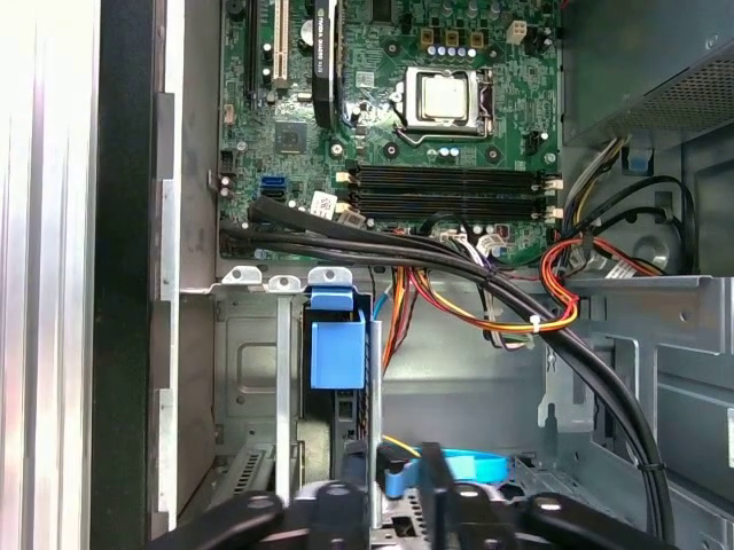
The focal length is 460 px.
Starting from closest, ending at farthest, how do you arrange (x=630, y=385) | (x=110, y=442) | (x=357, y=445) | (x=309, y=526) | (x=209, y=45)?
(x=309, y=526)
(x=110, y=442)
(x=357, y=445)
(x=630, y=385)
(x=209, y=45)

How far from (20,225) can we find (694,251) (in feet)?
1.61

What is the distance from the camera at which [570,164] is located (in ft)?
1.14

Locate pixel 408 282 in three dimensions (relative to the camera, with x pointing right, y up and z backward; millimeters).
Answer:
(24, -1, -269)

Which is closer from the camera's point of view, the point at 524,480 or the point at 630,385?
the point at 630,385

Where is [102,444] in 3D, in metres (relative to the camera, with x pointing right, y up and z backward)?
(-0.091, -0.056, -0.154)

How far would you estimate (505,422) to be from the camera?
34.4 cm

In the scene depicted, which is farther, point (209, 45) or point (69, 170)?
point (69, 170)

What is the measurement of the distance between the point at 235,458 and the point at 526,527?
0.785 feet

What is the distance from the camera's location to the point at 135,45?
157 mm

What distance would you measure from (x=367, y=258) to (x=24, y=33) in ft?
0.99

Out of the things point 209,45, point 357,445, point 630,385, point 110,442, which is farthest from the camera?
point 209,45

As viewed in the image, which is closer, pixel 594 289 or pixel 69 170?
pixel 594 289

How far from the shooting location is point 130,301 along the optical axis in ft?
0.51

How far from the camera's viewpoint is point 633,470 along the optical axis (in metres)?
0.25

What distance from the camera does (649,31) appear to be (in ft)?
0.82

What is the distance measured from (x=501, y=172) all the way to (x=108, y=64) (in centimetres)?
25.2

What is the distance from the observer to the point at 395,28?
12.86 inches

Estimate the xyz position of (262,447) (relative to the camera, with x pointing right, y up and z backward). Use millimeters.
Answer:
(-74, -118, -318)

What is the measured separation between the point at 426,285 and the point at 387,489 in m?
0.14

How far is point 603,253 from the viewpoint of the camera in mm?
293

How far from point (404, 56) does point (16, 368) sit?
13.95 inches

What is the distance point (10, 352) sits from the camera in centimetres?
31.6
